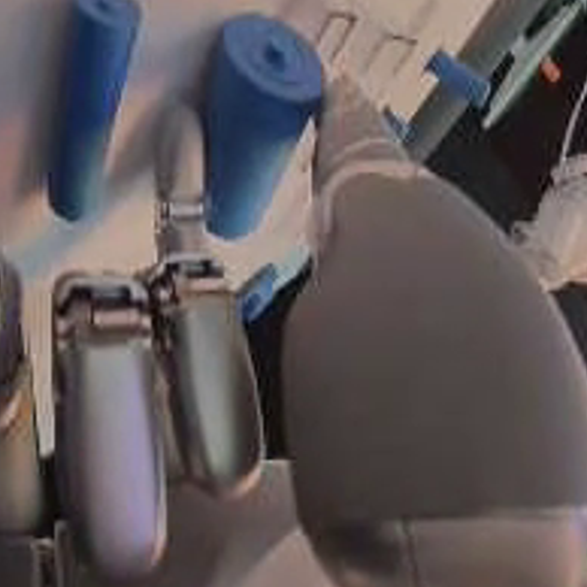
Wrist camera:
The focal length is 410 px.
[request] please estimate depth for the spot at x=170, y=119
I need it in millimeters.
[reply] ~118 mm
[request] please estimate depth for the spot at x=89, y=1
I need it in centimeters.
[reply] ~6 cm
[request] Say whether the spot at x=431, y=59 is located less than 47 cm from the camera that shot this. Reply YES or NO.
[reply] YES
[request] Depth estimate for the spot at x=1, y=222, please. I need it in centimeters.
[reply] ~9 cm
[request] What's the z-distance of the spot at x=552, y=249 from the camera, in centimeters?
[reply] ~35 cm
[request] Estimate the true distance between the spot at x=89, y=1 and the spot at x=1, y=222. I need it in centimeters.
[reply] ~6 cm
